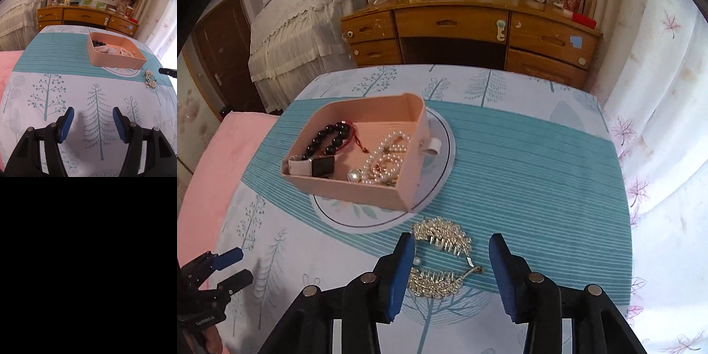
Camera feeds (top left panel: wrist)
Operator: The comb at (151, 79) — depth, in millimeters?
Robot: 240 mm
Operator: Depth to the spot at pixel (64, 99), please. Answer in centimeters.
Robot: 15.7 cm
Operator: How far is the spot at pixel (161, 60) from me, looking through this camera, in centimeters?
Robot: 43.1 cm
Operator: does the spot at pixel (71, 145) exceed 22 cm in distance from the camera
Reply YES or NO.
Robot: NO
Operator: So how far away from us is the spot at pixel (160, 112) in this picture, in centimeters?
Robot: 17.7 cm
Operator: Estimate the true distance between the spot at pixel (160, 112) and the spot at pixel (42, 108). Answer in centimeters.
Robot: 31.1 cm
